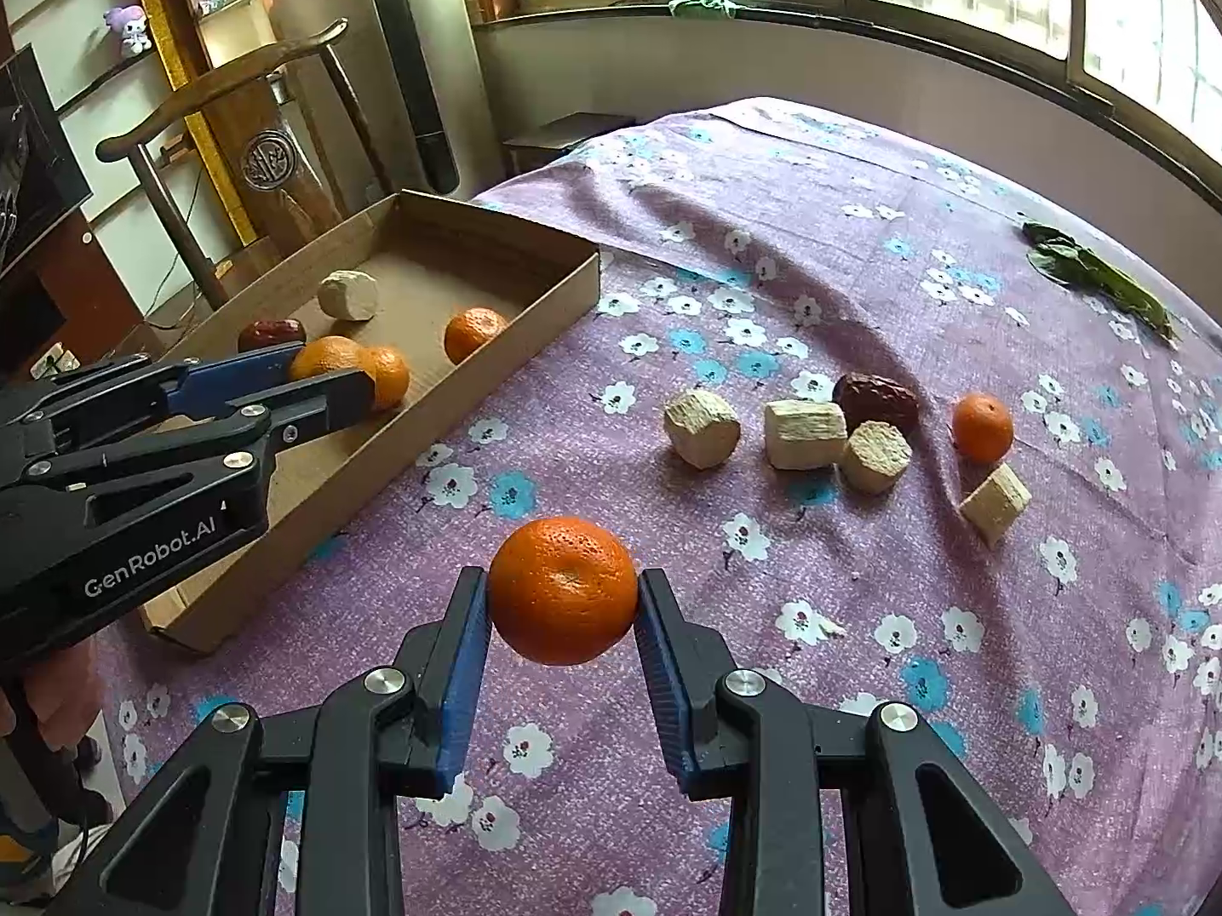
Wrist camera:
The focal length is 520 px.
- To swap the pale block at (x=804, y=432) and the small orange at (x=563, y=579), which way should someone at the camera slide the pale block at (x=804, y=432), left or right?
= left
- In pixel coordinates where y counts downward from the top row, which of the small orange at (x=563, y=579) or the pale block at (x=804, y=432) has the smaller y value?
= the pale block
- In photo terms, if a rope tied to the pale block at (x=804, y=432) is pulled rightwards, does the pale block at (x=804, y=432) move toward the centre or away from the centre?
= away from the centre
